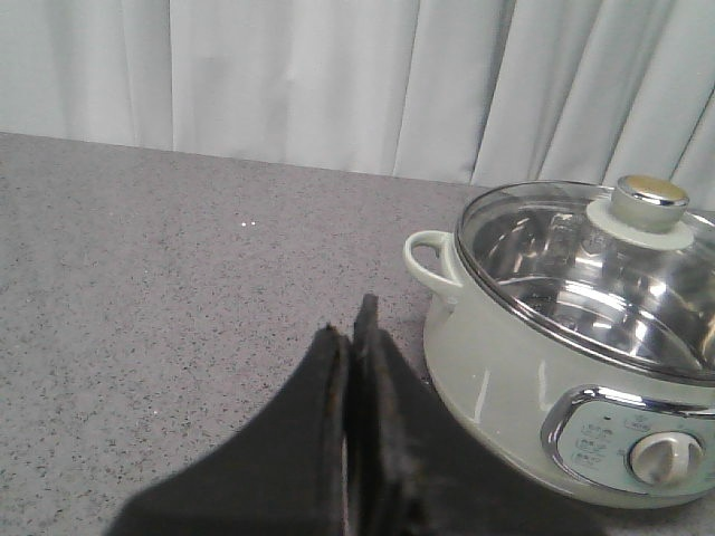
farther one between the point at [561, 453] and the point at [351, 66] - the point at [351, 66]
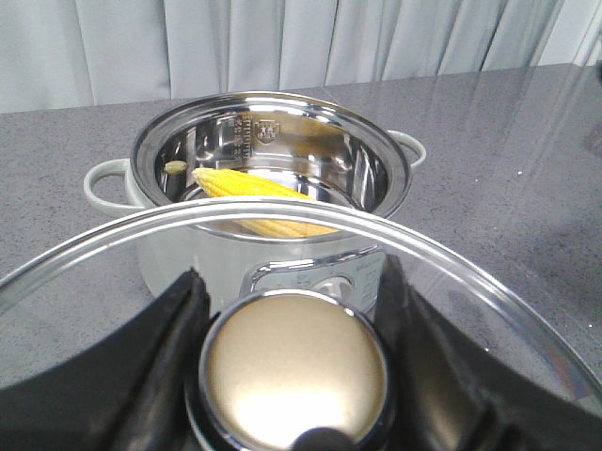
farther one between the point at [331, 43] and the point at [206, 258] - the point at [331, 43]
